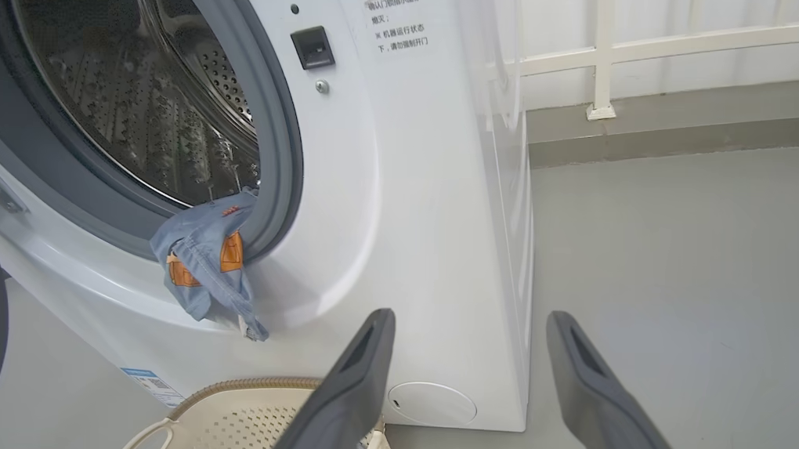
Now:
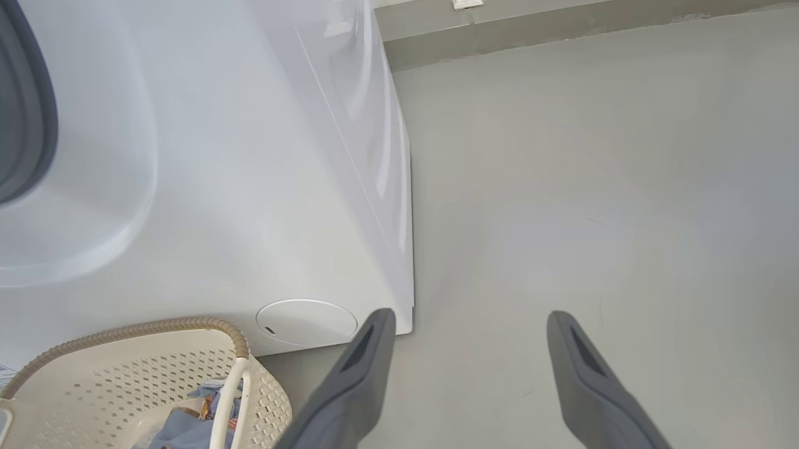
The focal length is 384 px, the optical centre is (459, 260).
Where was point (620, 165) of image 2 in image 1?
[760, 293]
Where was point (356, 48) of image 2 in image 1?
[518, 167]
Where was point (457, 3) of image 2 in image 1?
[591, 114]
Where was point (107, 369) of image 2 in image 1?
[253, 408]
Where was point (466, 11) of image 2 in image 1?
[599, 122]
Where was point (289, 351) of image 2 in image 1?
[406, 424]
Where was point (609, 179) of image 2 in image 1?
[747, 307]
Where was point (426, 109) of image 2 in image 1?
[551, 207]
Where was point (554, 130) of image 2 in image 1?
[685, 245]
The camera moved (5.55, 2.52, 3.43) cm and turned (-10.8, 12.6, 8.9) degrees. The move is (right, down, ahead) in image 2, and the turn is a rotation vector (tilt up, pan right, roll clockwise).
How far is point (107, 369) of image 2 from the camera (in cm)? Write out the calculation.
In image 1: (253, 408)
Lens distortion: too large to triangulate
Depth ≈ 41.7 cm
